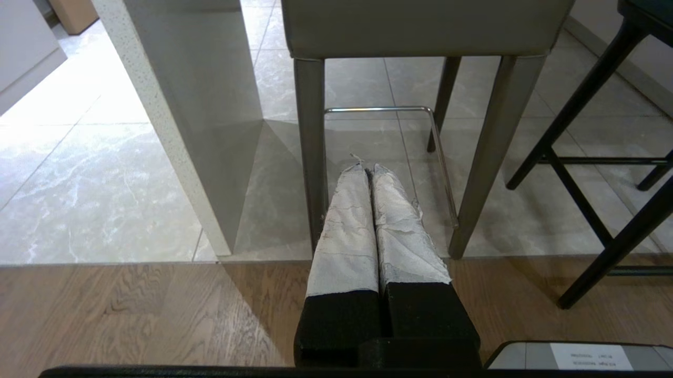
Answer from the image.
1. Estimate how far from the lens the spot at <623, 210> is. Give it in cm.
96.6 centimetres
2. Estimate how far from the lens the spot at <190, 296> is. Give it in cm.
80.5 centimetres
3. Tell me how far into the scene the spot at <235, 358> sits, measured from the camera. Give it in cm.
71.2 centimetres
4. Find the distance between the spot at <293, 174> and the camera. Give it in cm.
108.6 centimetres
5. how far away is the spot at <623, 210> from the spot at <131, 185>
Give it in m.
1.457 metres
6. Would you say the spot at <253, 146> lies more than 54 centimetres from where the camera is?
yep
